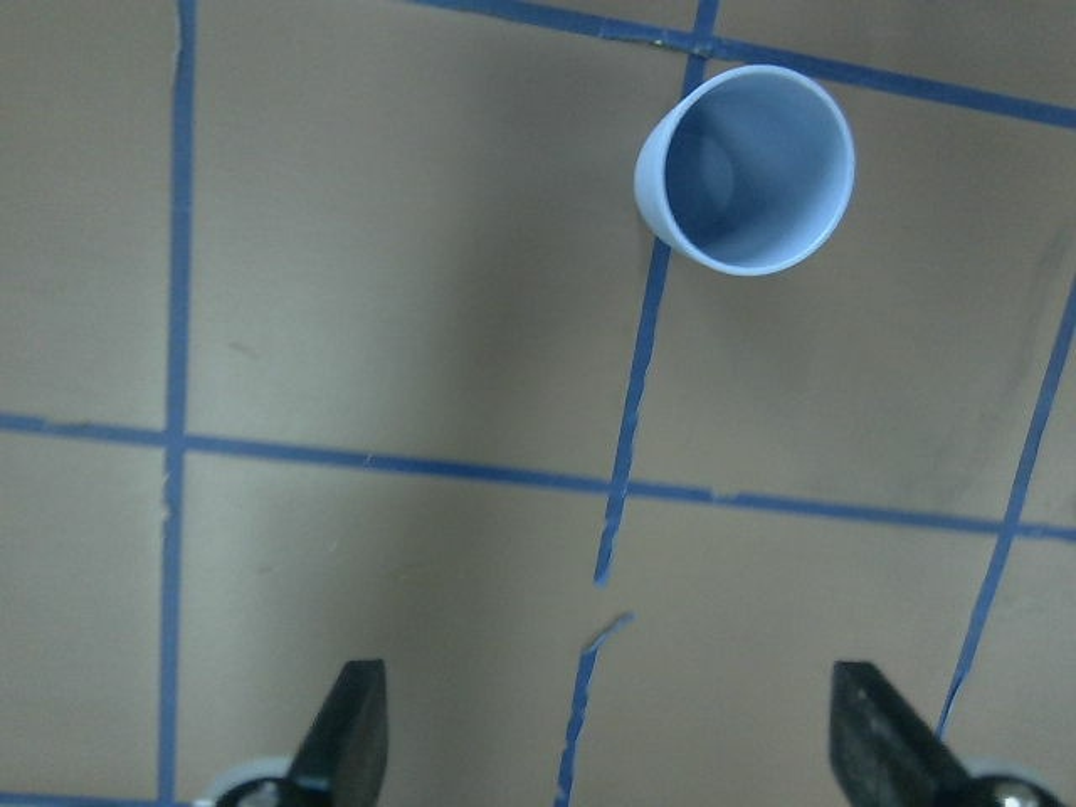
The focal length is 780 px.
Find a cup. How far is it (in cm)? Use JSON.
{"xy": [745, 172], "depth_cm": 39.8}
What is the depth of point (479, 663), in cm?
46.5
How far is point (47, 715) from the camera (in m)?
0.449
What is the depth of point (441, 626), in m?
0.457
